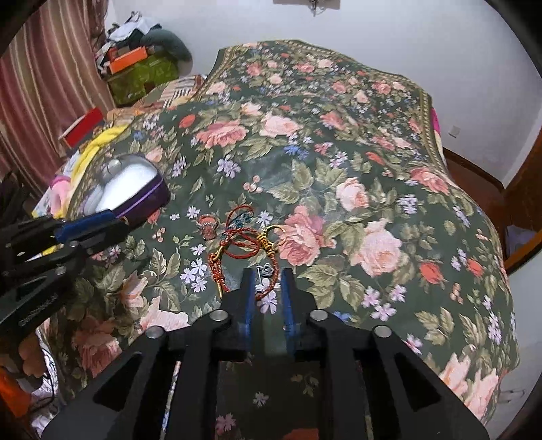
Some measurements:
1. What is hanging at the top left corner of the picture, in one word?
Curtain
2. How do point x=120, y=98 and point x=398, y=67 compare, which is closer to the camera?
It's point x=398, y=67.
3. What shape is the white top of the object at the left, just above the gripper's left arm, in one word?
Round
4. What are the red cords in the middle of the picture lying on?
They are lying on a dark bedspread with a floral pattern.
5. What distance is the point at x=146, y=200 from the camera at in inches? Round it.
7 inches or so.
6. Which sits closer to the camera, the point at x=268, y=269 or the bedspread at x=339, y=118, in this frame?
The point at x=268, y=269.
